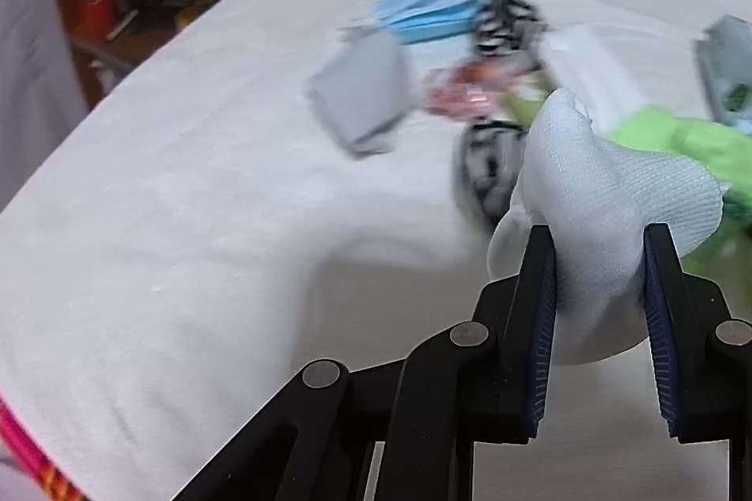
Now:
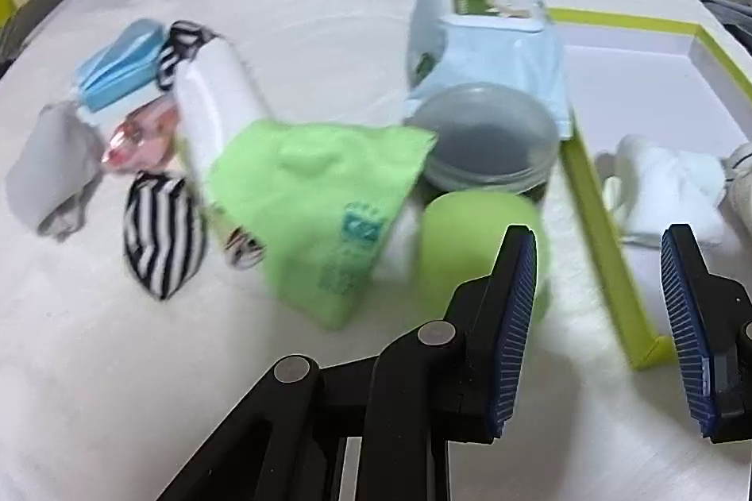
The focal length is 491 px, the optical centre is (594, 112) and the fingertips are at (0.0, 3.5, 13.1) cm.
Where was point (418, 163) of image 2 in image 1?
out of view
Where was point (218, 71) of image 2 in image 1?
[595, 51]
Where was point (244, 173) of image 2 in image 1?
[645, 146]
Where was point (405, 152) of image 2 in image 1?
out of view
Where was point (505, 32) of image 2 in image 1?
out of view
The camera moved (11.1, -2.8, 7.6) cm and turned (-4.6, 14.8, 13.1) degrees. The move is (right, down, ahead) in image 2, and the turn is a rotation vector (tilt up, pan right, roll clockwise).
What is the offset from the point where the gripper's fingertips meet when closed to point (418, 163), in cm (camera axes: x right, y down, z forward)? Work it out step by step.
Same point in image 1: out of view, so can't triangulate
Depth by eye ≈ 19.0 cm
Right of the camera ≈ -7.2 cm
Down from the camera ≈ 2.0 cm
Offset = (right, down, depth) - fingertips = (-7.2, 2.0, 19.0) - (0.0, 3.5, 13.1) = (-7.2, -1.5, 5.9) cm
Would closing now pinch that exact spot? no
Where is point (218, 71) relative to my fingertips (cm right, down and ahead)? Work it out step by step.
Same point in image 1: (595, 51)
Lens distortion: too large to triangulate
Depth by eye ≈ 19.8 cm
Right of the camera ≈ -19.4 cm
Down from the camera ≈ -2.2 cm
Offset = (right, down, depth) - fingertips = (-19.4, -2.2, 19.8) - (0.0, 3.5, 13.1) = (-19.4, -5.7, 6.7) cm
Would closing now pinch that exact spot? no
